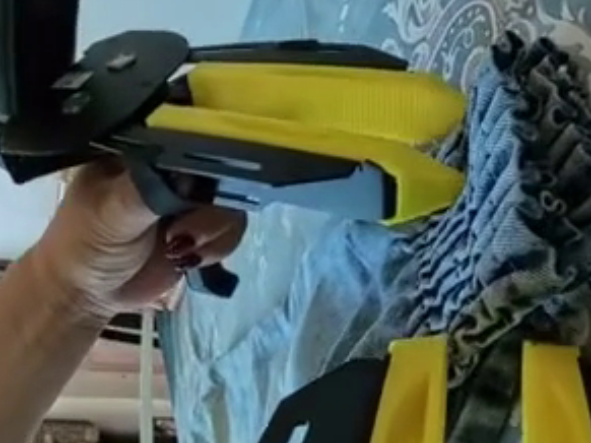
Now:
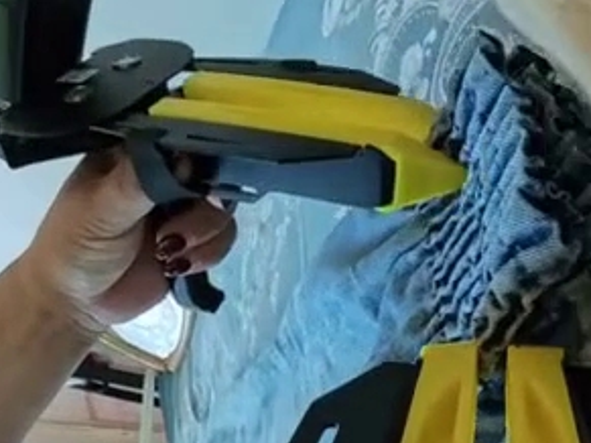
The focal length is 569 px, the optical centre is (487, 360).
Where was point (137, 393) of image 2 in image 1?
[135, 334]
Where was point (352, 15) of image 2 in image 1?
out of view
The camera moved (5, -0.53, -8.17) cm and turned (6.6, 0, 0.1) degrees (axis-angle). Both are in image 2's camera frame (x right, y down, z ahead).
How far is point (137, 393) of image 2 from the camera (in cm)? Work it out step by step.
Match in image 1: (135, 334)
Lens distortion: too large to triangulate
Estimated depth ≈ 173.8 cm
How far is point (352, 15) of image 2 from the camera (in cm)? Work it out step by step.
Match in image 1: out of view, so can't triangulate
Estimated depth ≈ 56.4 cm
